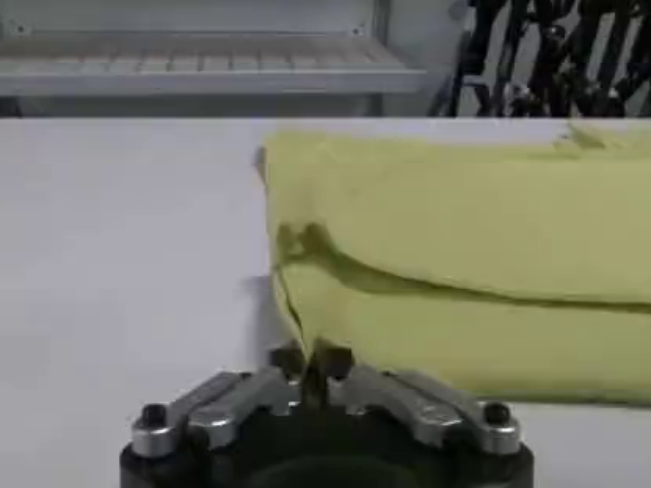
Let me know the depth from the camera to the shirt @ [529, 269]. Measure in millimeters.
I'd say 292 mm.

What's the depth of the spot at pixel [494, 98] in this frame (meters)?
Somewhere near 1.131 m.

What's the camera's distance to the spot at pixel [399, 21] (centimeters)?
Somewhere near 111.5 cm.

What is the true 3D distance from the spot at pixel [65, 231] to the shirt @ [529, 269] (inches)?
Just about 10.7 in.

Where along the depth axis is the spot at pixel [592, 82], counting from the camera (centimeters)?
Estimated at 120.1 cm.

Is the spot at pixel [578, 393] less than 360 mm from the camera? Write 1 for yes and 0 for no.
1

